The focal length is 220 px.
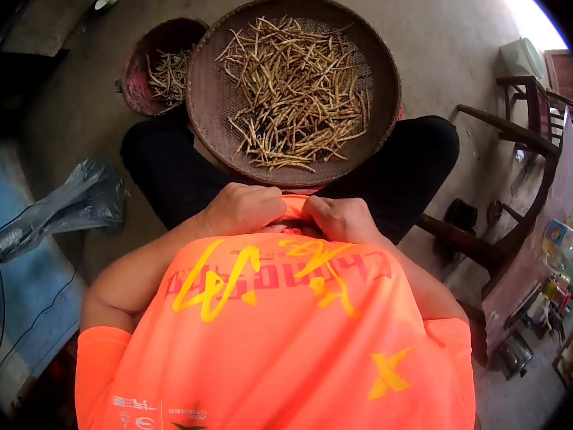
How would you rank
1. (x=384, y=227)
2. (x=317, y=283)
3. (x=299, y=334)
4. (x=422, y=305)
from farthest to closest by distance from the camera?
(x=384, y=227) > (x=422, y=305) > (x=317, y=283) > (x=299, y=334)

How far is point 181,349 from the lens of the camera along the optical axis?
127 mm

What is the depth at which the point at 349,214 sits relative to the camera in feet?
0.91

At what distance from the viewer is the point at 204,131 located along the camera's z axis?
1.442ft

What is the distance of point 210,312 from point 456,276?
1193 millimetres

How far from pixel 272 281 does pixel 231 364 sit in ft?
0.28

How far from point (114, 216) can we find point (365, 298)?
104.3 cm

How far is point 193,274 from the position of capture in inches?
7.18

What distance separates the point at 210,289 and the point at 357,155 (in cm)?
43.1

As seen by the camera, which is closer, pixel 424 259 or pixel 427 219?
pixel 427 219

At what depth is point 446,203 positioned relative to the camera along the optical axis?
2.711 feet

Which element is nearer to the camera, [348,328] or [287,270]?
[348,328]

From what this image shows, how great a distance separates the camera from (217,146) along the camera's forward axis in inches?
17.95

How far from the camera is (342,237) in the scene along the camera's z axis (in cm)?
27.1

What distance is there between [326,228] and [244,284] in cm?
14.0

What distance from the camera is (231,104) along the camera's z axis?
464mm

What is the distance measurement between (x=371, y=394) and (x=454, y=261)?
3.521ft

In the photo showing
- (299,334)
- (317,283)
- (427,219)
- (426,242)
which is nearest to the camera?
(299,334)

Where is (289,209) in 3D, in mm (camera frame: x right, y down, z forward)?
(5, -9, 345)

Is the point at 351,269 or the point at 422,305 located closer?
the point at 351,269

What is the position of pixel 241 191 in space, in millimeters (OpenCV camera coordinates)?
(-57, -30, 274)

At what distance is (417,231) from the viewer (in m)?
0.91

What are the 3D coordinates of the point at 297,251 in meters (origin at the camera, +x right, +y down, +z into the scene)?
(0.011, 0.039, 0.234)
